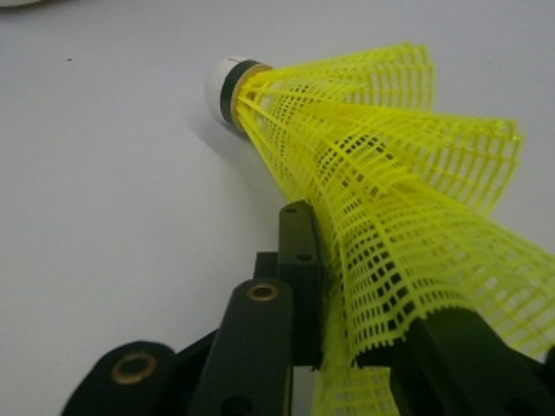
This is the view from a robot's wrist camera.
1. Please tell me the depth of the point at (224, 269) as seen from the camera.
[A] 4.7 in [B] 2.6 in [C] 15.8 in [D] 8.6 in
[A] 4.7 in
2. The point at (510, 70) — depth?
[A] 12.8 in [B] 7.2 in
[B] 7.2 in
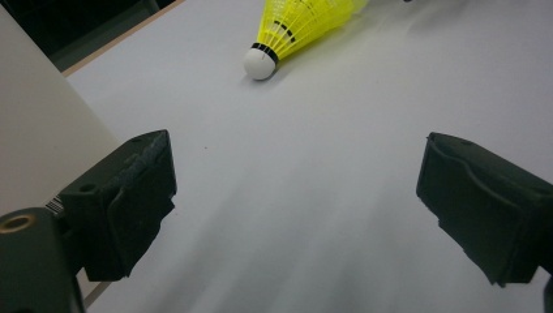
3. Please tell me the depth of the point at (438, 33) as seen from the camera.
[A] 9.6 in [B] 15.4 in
[A] 9.6 in
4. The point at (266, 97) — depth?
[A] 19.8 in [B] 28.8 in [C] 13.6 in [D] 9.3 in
[D] 9.3 in
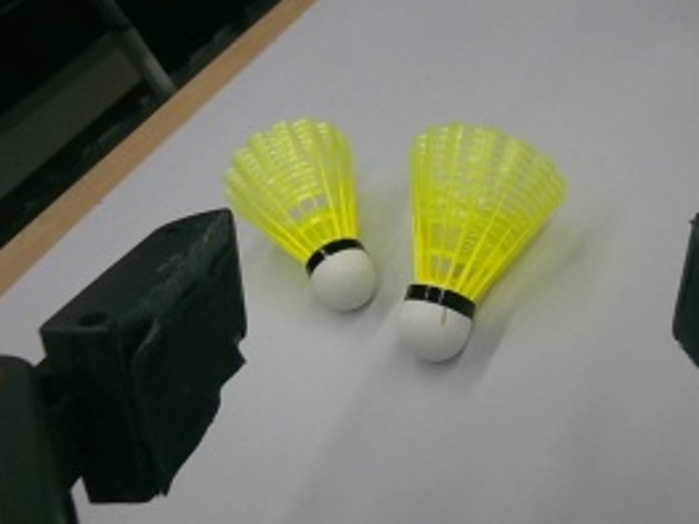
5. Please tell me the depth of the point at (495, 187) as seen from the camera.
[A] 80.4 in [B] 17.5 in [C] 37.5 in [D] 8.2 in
[D] 8.2 in
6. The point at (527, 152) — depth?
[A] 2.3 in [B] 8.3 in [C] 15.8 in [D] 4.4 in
[B] 8.3 in
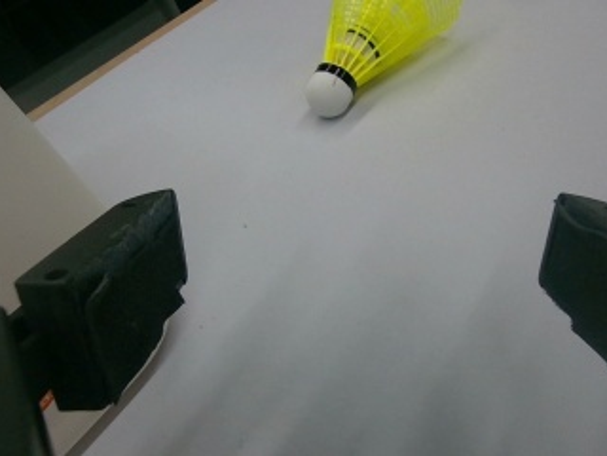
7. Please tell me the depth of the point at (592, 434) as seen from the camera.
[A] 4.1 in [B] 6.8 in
[A] 4.1 in
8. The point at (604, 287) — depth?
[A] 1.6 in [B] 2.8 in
[B] 2.8 in
